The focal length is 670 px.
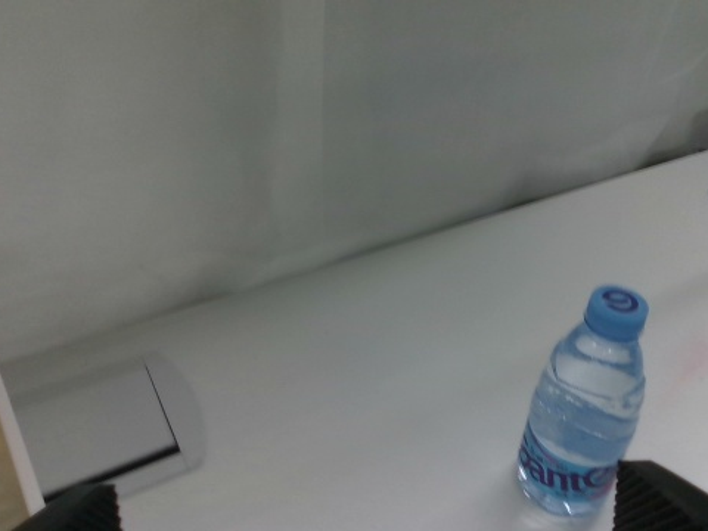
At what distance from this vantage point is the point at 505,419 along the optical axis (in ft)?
1.553

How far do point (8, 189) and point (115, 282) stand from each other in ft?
0.346

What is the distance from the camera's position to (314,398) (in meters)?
0.502

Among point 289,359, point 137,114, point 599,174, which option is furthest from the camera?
point 599,174

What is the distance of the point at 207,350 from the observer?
1.783 feet

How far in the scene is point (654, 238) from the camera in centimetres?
60.9

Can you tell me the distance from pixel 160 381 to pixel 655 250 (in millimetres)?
442

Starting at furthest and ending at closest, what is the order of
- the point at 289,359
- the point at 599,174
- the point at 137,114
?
1. the point at 599,174
2. the point at 289,359
3. the point at 137,114

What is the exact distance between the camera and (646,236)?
24.04 inches

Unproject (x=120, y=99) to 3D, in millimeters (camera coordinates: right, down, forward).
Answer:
(-143, -102, 425)

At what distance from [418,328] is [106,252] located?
242 millimetres

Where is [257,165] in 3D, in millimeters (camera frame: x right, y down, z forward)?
(-72, -75, 510)

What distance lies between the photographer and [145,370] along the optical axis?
20.80 inches

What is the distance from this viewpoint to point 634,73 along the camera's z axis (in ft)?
2.271

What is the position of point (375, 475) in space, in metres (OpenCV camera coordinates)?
(0.015, 0.142, 0.450)

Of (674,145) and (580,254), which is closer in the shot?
(580,254)

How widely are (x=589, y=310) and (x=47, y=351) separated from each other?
16.32 inches

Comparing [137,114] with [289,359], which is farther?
[289,359]

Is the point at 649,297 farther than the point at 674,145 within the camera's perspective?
No

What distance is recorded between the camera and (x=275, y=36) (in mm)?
449

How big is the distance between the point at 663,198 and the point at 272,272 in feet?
1.289

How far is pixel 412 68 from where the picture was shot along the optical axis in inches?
20.84

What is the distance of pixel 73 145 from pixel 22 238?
0.077 m
